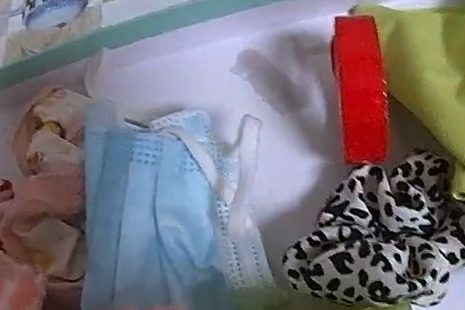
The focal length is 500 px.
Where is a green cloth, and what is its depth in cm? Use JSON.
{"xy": [454, 72], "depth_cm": 18.3}
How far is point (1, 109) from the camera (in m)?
0.24
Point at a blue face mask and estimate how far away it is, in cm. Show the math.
Position in the image: (153, 222)
Edge pixels: (87, 219), (216, 221)
Size in the image = √((216 - 87)² + (221 - 219)²) = 129 px
Real size ≈ 4.8 cm
Depth = focal length · real size / size in the image = 500 · 4.8 / 129 = 18.6 cm
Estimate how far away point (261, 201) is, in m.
0.21
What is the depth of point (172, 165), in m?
0.18
